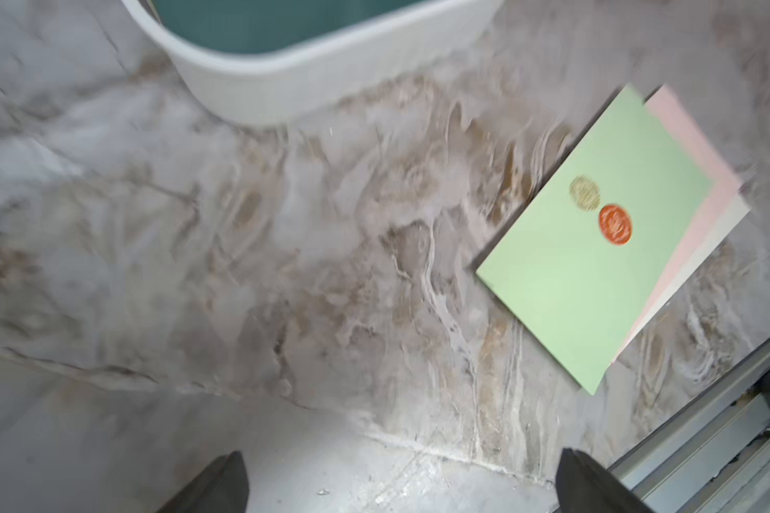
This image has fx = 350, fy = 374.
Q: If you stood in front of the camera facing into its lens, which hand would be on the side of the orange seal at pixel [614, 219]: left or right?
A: left
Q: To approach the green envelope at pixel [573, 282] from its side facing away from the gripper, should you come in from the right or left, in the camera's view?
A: right
